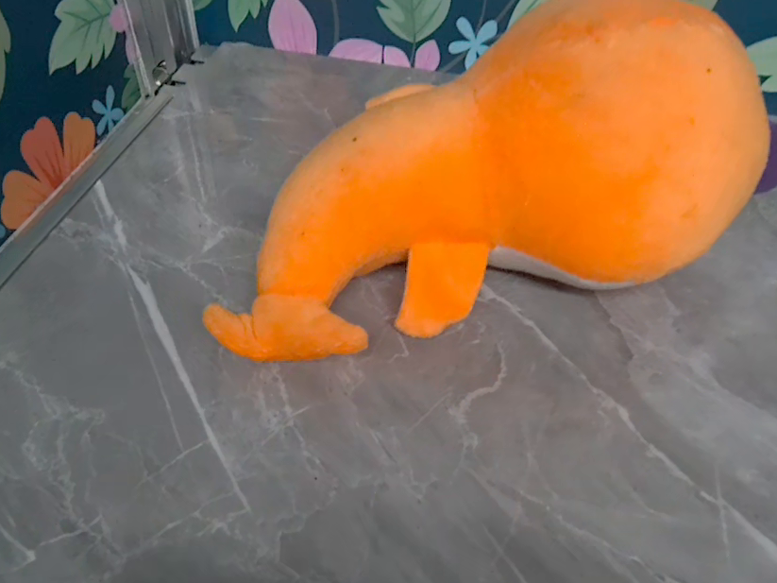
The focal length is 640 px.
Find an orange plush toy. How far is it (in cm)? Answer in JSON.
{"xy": [579, 165], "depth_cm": 22.5}
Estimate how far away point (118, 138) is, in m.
0.366
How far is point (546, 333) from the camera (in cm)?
26.2
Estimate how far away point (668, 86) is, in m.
0.214
